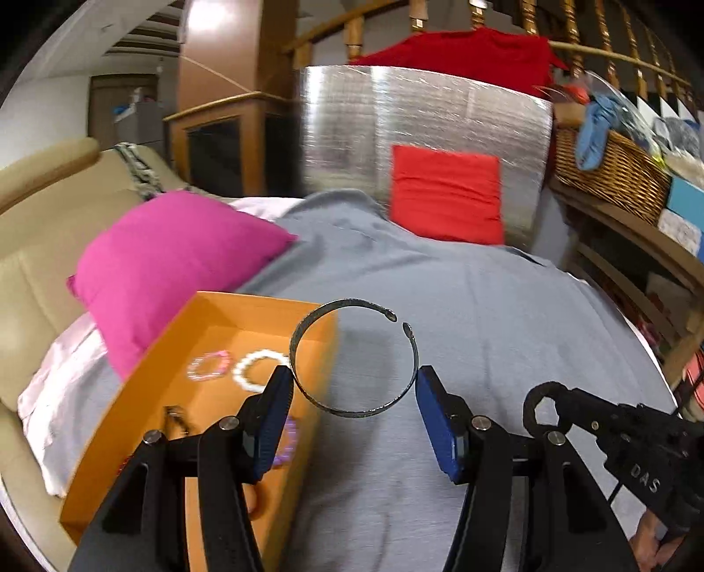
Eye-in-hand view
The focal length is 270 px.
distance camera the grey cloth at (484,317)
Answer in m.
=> approx. 0.398 meters
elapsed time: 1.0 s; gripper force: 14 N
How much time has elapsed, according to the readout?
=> The elapsed time is 1.0 s.
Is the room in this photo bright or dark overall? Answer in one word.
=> Bright
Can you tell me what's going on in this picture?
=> Black gripper jaws with blue pads are in front of an open dark metal bangle, with an orange box of bracelets and a grey-covered surface with bright cushions behind.
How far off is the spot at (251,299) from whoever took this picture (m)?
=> approx. 0.319 meters
